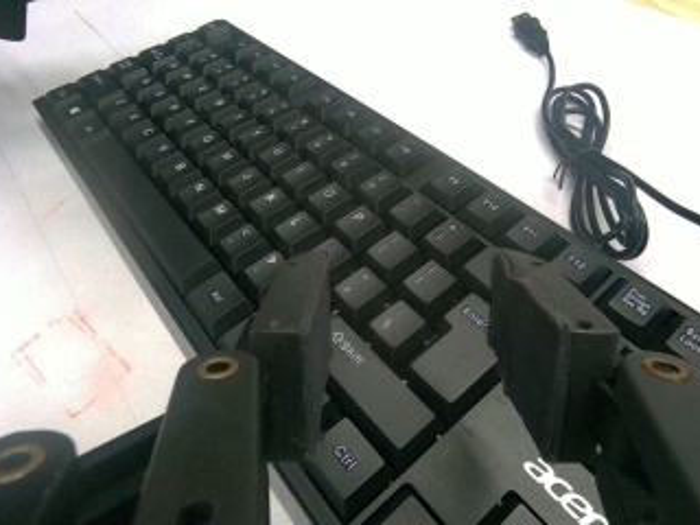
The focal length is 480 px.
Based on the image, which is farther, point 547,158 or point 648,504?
point 547,158

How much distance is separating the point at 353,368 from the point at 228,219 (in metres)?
0.083

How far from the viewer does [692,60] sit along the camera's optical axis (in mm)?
278

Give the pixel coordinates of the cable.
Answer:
(591, 182)

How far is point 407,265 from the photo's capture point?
16.8 centimetres

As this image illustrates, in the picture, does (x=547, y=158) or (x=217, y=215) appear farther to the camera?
(x=547, y=158)

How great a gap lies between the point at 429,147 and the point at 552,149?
70 millimetres

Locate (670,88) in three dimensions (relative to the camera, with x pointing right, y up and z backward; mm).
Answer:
(182, 99, -261)

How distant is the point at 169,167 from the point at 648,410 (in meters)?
0.208

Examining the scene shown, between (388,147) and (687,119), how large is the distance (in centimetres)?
16.7

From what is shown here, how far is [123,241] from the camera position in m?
0.198

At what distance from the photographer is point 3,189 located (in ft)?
0.805

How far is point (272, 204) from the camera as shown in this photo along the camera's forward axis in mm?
191

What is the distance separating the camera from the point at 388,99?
27.0 cm

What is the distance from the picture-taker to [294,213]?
0.191 meters

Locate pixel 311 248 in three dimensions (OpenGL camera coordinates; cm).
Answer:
(-1.4, 0.5, -18.1)

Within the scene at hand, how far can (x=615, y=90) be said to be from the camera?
263mm

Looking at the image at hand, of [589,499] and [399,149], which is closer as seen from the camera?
[589,499]
